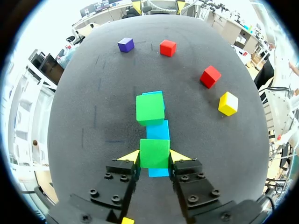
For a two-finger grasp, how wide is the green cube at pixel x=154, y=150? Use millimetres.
31 millimetres

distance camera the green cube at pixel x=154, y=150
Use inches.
3.8 inches

